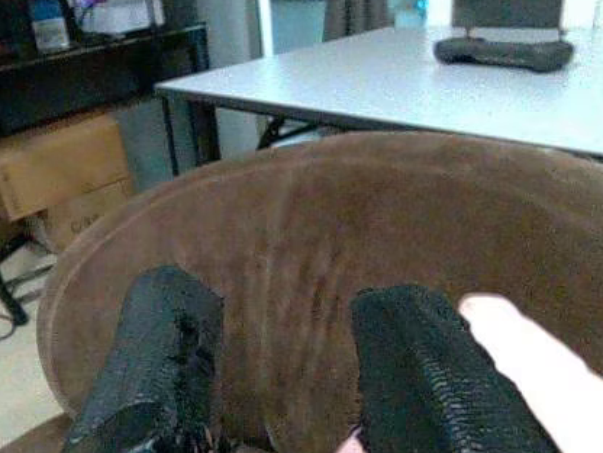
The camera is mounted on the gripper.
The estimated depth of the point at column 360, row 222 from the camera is 59 centimetres.
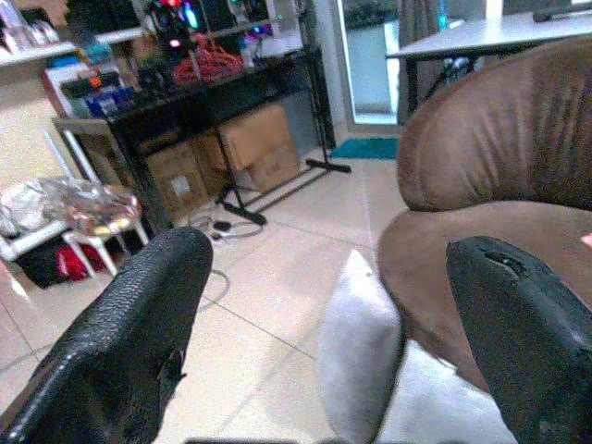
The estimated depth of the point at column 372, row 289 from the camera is 82 centimetres.
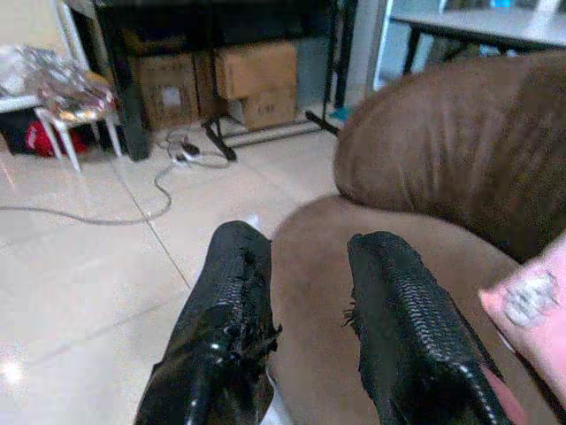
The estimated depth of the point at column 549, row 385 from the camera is 46 centimetres.
